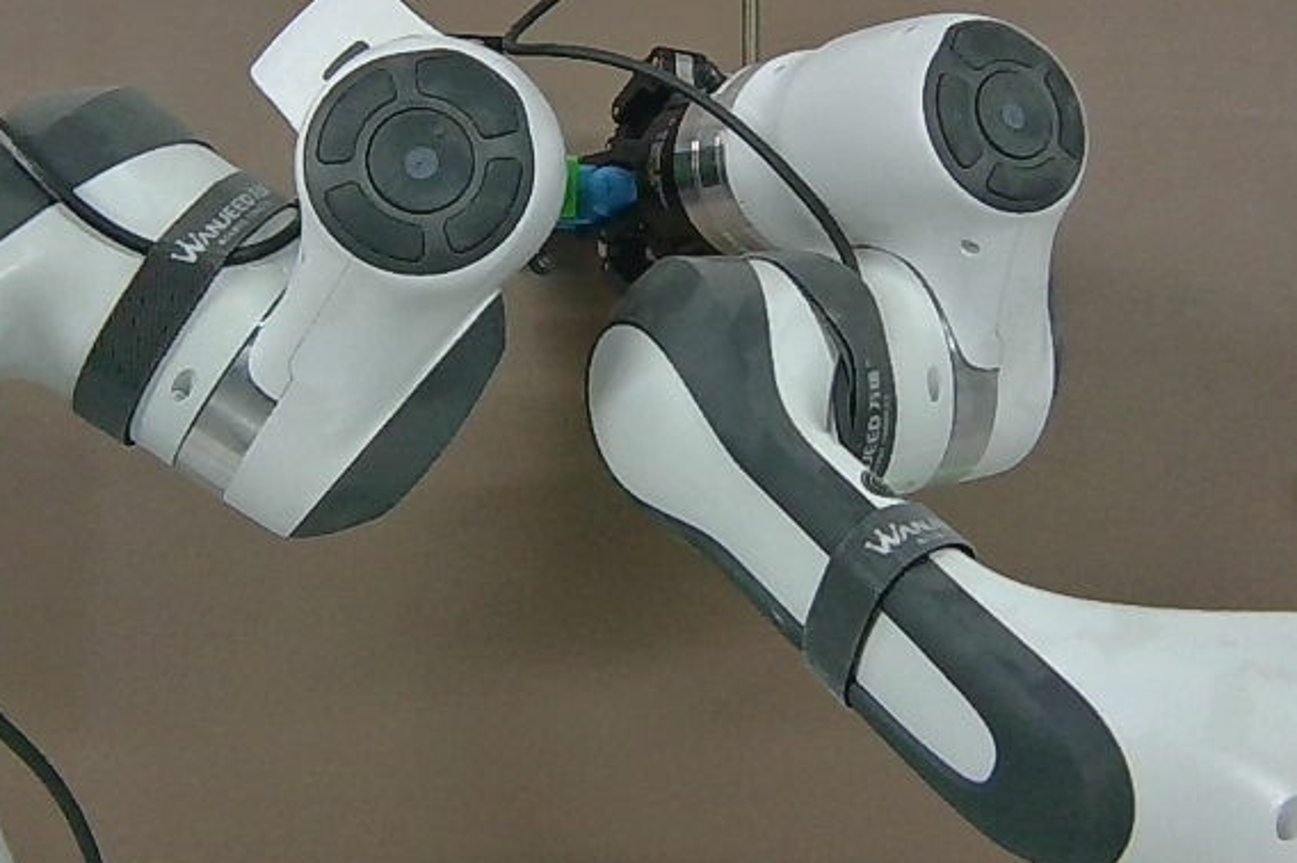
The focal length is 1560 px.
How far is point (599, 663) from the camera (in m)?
0.836
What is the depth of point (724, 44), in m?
0.877
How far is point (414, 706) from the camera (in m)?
0.834
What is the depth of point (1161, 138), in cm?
87.0
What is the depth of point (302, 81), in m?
0.608
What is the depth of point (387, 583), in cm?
84.2
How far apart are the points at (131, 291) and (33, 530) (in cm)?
41.4
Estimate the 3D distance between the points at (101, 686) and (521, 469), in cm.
25.2
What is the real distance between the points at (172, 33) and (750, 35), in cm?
32.5
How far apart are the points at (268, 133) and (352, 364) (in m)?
0.420
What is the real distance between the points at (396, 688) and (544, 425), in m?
0.160
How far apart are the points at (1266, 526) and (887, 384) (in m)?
0.400
